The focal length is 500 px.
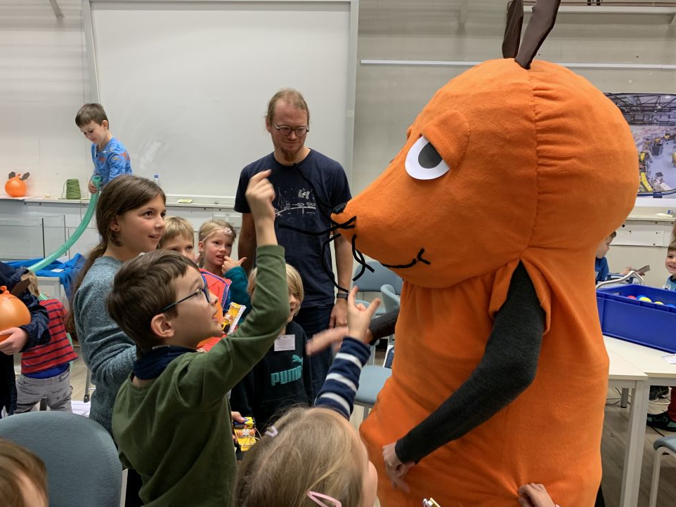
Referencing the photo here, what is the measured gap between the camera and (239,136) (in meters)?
4.22

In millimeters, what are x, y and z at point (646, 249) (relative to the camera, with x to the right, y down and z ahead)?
(2717, -34, 4402)

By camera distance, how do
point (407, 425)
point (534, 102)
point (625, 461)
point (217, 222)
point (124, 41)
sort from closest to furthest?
point (534, 102) < point (407, 425) < point (625, 461) < point (217, 222) < point (124, 41)

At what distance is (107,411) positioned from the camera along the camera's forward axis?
1.40m

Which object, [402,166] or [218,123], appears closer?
[402,166]

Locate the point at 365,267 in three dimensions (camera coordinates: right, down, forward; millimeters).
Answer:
(60, 31, 1111)

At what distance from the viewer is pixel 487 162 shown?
863mm

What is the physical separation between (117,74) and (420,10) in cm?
263

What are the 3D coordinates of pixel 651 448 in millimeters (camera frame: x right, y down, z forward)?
(1775, 1103, 2838)

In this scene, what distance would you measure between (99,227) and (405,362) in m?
1.00

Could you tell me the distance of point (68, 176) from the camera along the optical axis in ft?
15.3

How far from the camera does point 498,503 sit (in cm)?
93

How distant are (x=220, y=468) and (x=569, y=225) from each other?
90 cm

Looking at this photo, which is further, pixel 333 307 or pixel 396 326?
pixel 333 307

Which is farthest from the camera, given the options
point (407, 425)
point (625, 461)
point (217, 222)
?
point (217, 222)

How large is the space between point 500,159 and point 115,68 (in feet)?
13.6

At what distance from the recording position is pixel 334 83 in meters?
3.97

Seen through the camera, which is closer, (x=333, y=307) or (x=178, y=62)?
(x=333, y=307)

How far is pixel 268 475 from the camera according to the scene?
77 centimetres

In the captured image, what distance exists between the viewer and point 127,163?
3.48 m

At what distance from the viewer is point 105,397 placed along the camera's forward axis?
140 cm

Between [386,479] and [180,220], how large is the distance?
186cm

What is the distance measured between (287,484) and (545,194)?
0.63 metres
